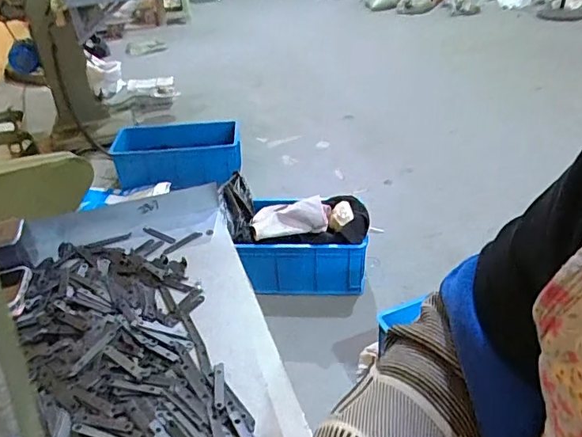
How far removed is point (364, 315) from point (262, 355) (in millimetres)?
1222

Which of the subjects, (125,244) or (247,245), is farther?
(247,245)

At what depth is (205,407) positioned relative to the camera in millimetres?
400

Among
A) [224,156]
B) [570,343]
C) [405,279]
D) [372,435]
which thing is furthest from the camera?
[224,156]

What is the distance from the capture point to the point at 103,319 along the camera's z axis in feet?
1.569

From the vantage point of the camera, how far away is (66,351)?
447 mm

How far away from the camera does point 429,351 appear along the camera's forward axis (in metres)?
0.328

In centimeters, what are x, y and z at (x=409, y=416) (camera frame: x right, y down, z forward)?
(7.1, 11.9, 29.4)

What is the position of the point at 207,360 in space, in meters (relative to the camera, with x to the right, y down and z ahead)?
(-0.076, 0.129, 0.446)

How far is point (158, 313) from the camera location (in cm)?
49.4

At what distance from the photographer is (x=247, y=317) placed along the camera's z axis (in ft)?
1.600

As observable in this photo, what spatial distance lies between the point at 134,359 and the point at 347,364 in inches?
41.66

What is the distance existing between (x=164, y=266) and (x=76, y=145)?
2.357m

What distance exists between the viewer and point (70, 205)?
5.060ft

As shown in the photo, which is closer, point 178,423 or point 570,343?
point 570,343

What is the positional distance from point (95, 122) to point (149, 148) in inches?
21.91

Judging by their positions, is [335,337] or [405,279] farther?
[405,279]

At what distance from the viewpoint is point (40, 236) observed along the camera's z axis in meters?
0.608

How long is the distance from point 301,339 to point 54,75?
6.250ft

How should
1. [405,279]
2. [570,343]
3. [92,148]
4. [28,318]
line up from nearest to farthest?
[570,343] → [28,318] → [405,279] → [92,148]

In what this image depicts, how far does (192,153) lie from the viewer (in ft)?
7.698

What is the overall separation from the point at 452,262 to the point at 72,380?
162.8 cm

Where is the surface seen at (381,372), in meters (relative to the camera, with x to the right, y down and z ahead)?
(0.061, 0.104, 0.330)
